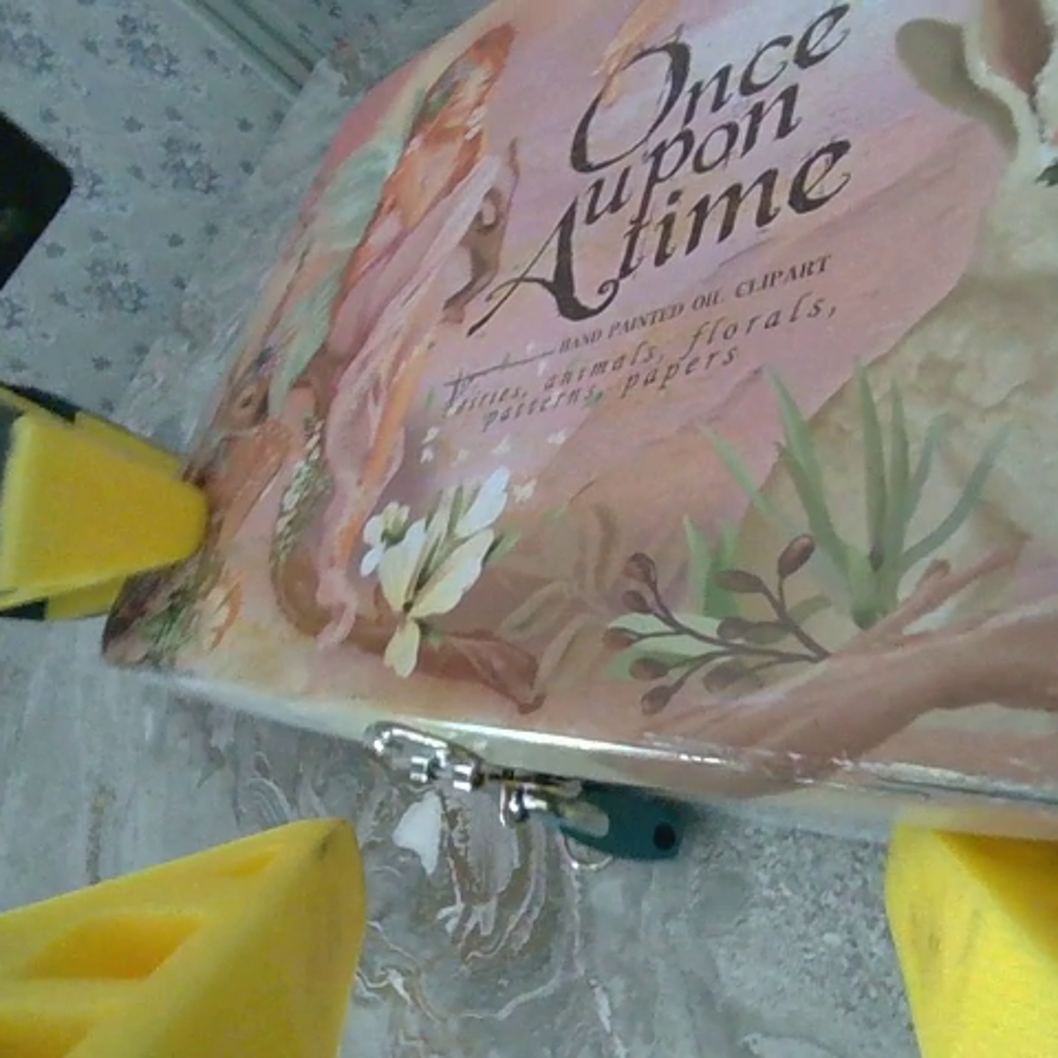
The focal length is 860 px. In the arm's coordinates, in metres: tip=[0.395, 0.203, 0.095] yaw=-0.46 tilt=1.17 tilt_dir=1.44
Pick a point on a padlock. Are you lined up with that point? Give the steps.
Padlock: pixel (638, 834)
Where the gripper would land if lowered vertically: (625, 855)
Gap right in the picture ≈ -0.040 m
Gap up in the picture ≈ 0.023 m
Picture right, in the arm's axes = (cos(yaw), sin(yaw)) = (cos(-0.46), sin(-0.46)) = (0.896, -0.444)
Picture up, in the arm's axes = (-sin(yaw), cos(yaw)) = (0.444, 0.896)
Move = gap right × picture right + gap up × picture up = -0.040 × (0.896, -0.444) + 0.023 × (0.444, 0.896) = (-0.026, 0.038) m
Goal = tip + move = (0.395, 0.203) + (-0.026, 0.038) = (0.369, 0.241) m
Distance to move = √((-0.026)² + 0.038²) = 0.046 m
Lined up (within 0.02 m)? 0.046 ≥ 0.02, so no
